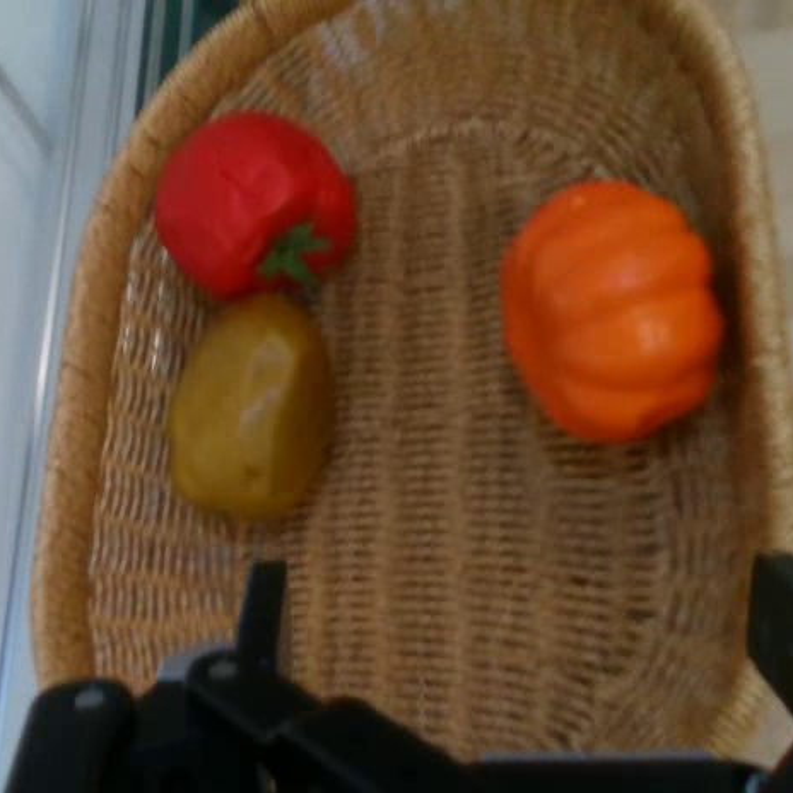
Moving from the orange pumpkin to the brown potato, does the horizontal pixel coordinate increase?
No.
If the orange pumpkin were pushed sideways toward the image's middle, would it go left or right?
Left.
To centre the brown potato in view, should the wrist camera pan left or right?
Left.
